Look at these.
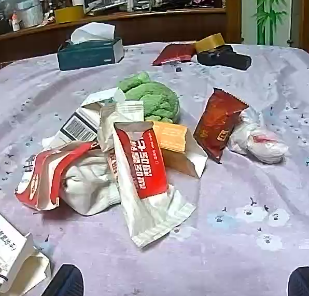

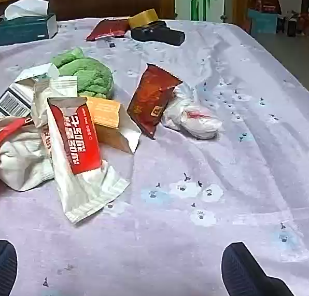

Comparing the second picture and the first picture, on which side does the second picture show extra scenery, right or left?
Right
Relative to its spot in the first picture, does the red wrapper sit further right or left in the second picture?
Left
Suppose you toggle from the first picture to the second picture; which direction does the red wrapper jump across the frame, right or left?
Left
